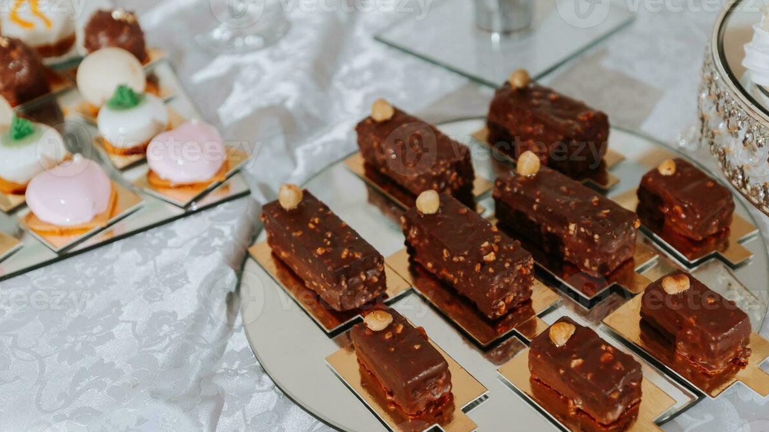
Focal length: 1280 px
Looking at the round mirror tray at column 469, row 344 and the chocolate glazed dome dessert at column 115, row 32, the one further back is the chocolate glazed dome dessert.
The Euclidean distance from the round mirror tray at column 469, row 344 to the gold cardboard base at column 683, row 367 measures one hundred thirty-six millimetres.
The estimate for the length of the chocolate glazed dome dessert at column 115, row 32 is fifty-one millimetres.
